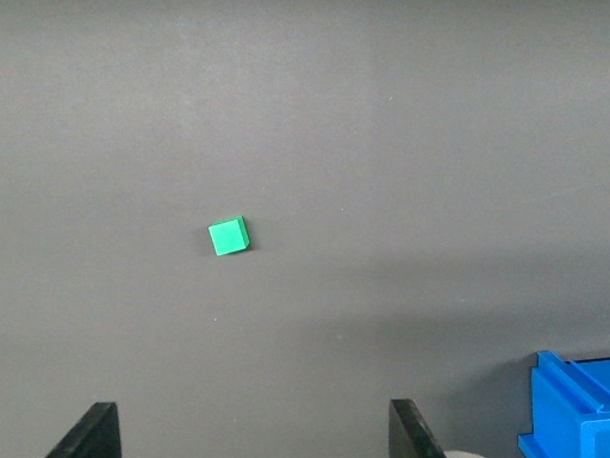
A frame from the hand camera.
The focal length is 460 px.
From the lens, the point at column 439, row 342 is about 580 mm away.
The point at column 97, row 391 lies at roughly 600 mm from the camera.
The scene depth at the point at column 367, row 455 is 608 mm.
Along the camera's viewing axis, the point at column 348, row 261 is 565 mm out.
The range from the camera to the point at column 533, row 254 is 560 mm.
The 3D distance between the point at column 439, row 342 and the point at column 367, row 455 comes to 184 mm.
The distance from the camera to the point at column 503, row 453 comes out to 604 mm.
